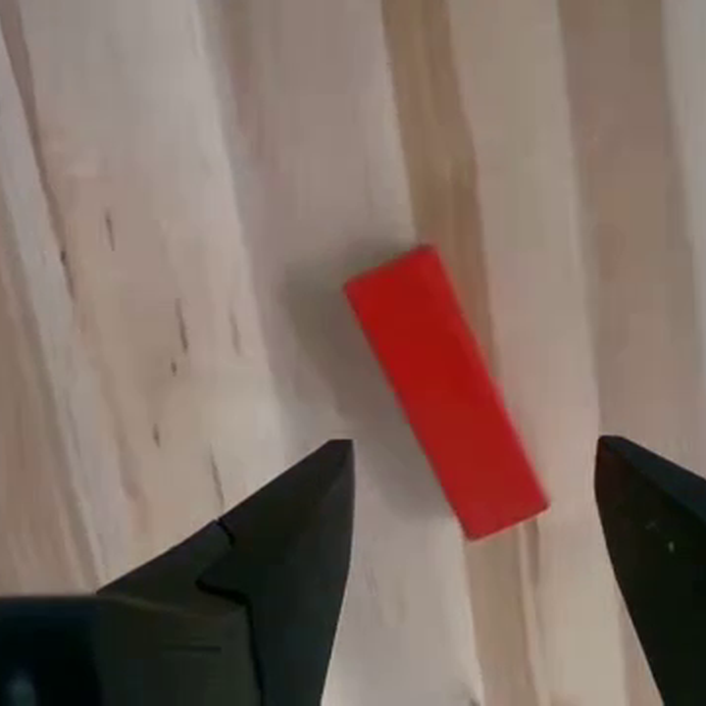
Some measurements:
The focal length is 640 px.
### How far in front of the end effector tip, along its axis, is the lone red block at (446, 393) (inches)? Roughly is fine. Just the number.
2

